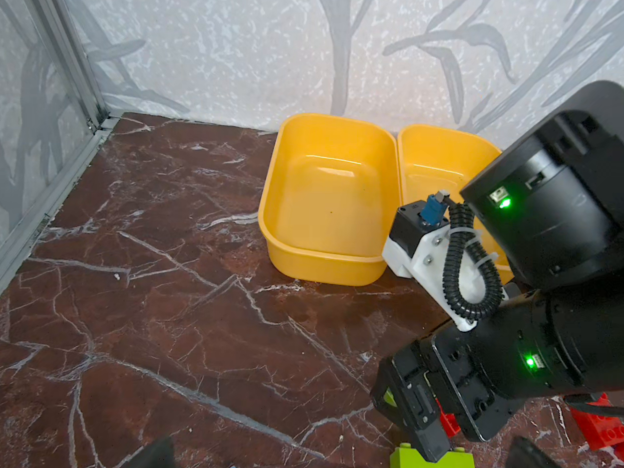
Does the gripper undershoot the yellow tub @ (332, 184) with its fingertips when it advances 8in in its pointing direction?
yes

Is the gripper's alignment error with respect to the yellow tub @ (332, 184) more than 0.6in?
yes

